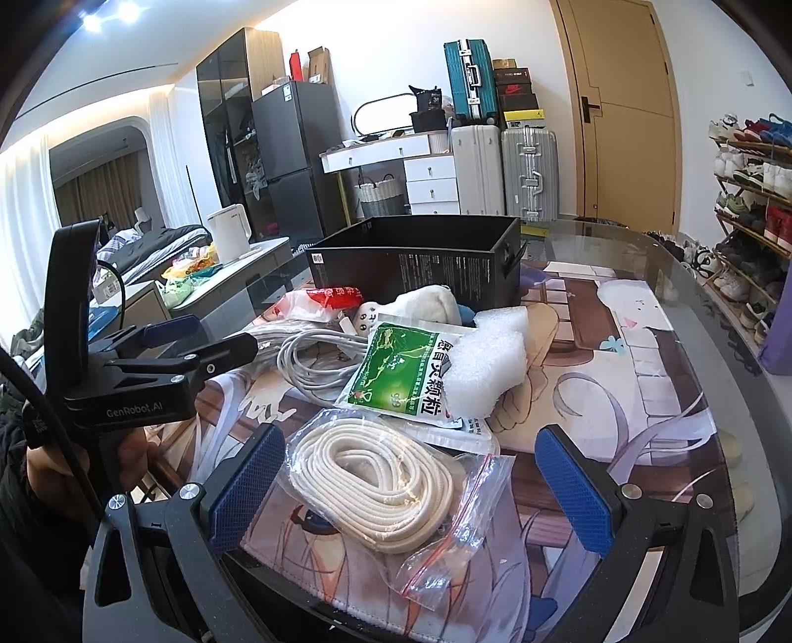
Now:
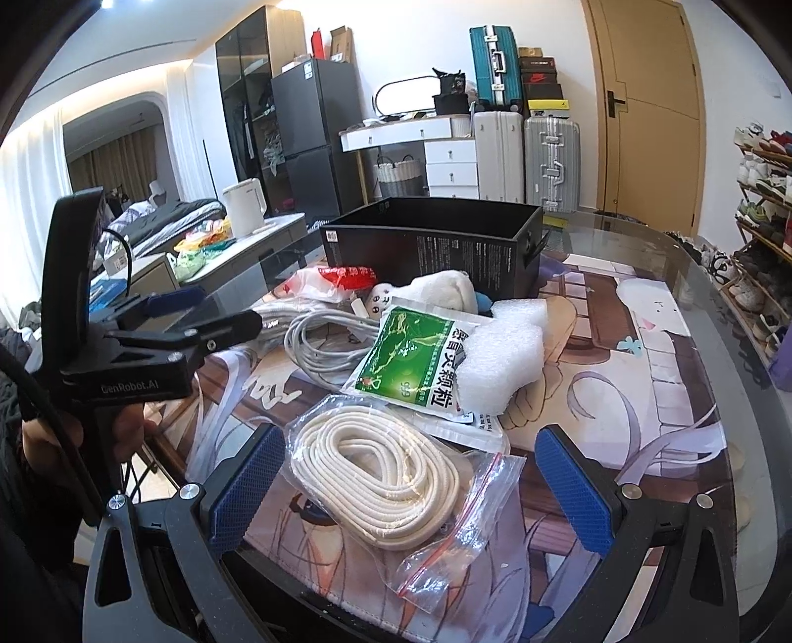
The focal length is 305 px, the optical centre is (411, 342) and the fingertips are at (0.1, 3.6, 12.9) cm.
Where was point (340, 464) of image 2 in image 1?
[337, 474]
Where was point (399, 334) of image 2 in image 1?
[387, 349]
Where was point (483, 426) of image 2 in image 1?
[472, 430]
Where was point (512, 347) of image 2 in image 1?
[495, 353]
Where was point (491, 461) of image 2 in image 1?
[482, 462]
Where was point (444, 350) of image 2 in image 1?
[431, 361]
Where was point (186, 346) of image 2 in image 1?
[186, 369]
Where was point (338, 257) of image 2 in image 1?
[325, 278]
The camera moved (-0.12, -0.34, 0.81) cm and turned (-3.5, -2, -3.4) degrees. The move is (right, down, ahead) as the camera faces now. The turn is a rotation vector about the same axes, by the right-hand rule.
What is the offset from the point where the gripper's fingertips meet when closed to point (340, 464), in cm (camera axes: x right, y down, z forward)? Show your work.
In image 1: (337, 474)
Lens distortion: too large to triangulate
Estimated depth ≈ 12.8 cm
Right of the camera ≈ -3.2 cm
Down from the camera ≈ 5.5 cm
From the fingertips = (right, down, depth) - fingertips = (-3.2, 5.5, 12.8) - (0.1, 3.6, 12.9) = (-3.3, 1.9, -0.1) cm
Between the fingers? no
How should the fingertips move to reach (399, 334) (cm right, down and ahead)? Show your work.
In image 1: (387, 349)
Lens distortion: small
Without the rotation = (387, 349) rotated by (3.5, 2, 3.4) degrees = (398, 329)
Parallax in y = 329 - 334 = -5 px, too small to triangulate
Estimated depth ≈ 17.9 cm
Right of the camera = (x - centre x) · depth / focal length = (399 - 411) · 17.9 / 305 = -0.7 cm
Down from the camera = (y - centre y) · depth / focal length = (334 - 342) · 17.9 / 305 = -0.5 cm
From the fingertips = (right, down, depth) - fingertips = (-0.7, -0.5, 17.9) - (0.1, 3.6, 12.9) = (-0.8, -4.1, 5.0) cm
Between the fingers? no
